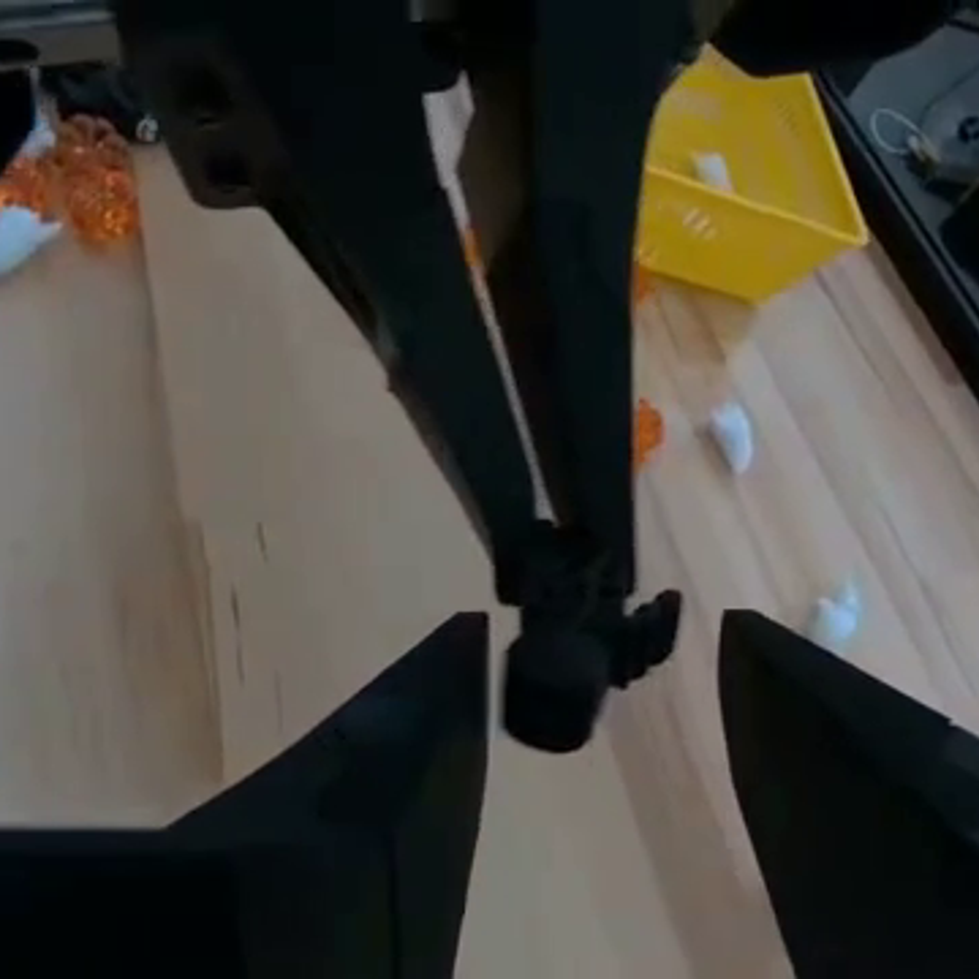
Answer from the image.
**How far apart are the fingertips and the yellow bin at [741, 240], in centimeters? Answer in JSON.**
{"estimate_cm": 30.0}

